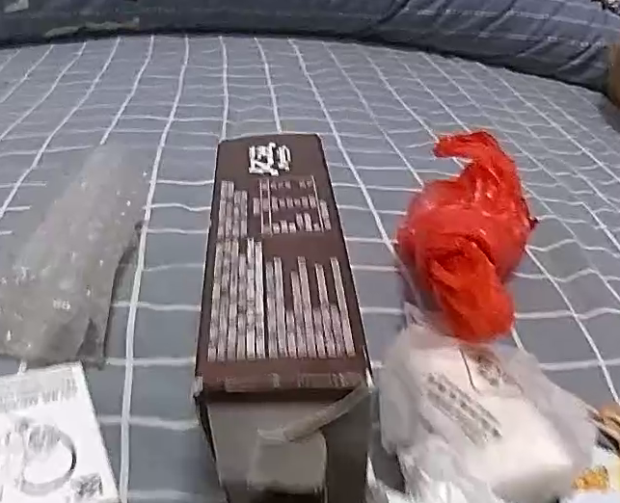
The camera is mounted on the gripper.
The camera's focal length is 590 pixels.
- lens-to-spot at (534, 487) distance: 7.7 inches
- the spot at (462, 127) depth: 24.0 inches
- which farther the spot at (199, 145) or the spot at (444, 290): the spot at (199, 145)
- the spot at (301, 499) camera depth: 6.2 inches
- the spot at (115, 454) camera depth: 8.4 inches
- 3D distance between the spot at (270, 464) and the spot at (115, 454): 3.9 inches
